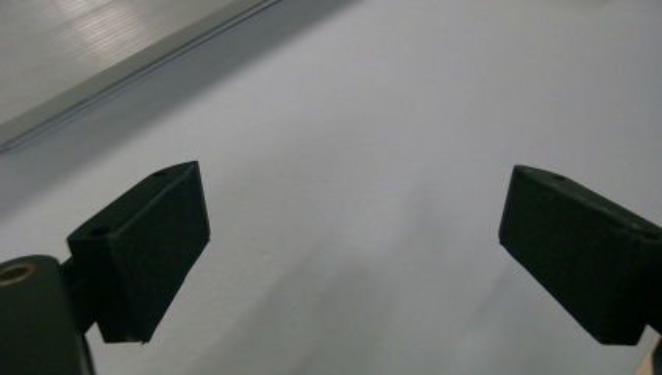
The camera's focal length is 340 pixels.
**closer to camera: the surface at (32, 194) or the surface at (419, 347)?
1) the surface at (419, 347)
2) the surface at (32, 194)**
1

**Depth check: is the surface at (194, 28) in front of the surface at (453, 269) from the camera's point of view?
1) No
2) Yes**
1

**Camera distance of the surface at (523, 161)?
1) 3.8 cm
2) 7.8 cm
3) 16.1 cm**
3

**How far is it from the surface at (523, 161) over to the surface at (419, 347)?
1) 21.1 cm
2) 10.1 cm
3) 14.6 cm**
2

**What is the distance between the camera and the surface at (530, 107)?
1) 36.2 cm
2) 18.0 cm
3) 72.6 cm
4) 146.0 cm**
2

**Looking at this photo, what's the depth of the surface at (584, 63)?
1) 9.3 cm
2) 19.6 cm**
2

